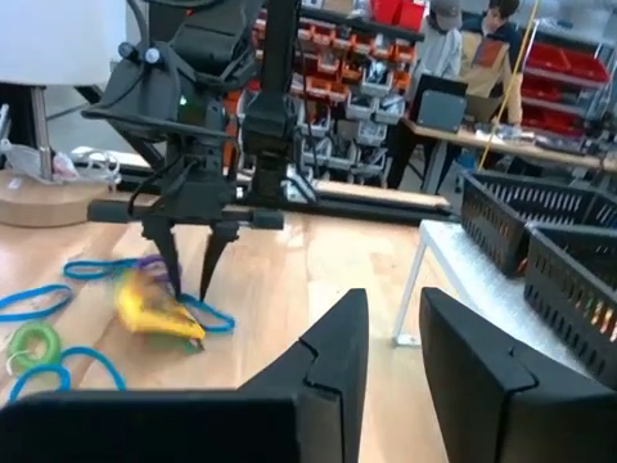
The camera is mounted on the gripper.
Work out how far the spot at pixel 501,181 is from the camera's viewpoint. [mm] 367
Looking at this photo, what's the depth of the spot at pixel 9,319 (mm)? 391
Let me know the depth of the spot at pixel 260,399. [mm] 35
Please tell me the depth of the spot at pixel 593,80 as seen from the camera. [mm] 4237
Estimate the distance from the camera to the spot at pixel 256,326. [mm] 429
